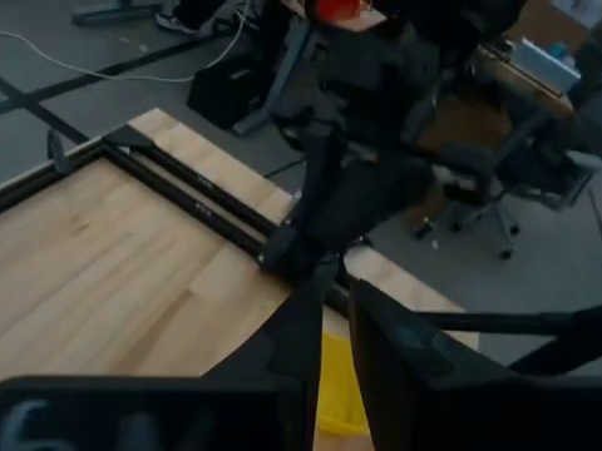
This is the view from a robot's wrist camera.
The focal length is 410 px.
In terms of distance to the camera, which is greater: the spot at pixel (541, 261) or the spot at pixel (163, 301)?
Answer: the spot at pixel (541, 261)
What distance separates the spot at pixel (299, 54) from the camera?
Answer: roughly 2.42 metres
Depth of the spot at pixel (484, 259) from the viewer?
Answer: roughly 2.50 metres
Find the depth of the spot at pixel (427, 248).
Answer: roughly 2.33 metres
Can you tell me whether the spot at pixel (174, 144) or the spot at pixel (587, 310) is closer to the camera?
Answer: the spot at pixel (587, 310)
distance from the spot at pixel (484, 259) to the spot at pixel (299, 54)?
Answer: roughly 1.69 metres
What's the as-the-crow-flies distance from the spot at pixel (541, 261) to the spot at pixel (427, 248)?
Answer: roughly 1.06 metres
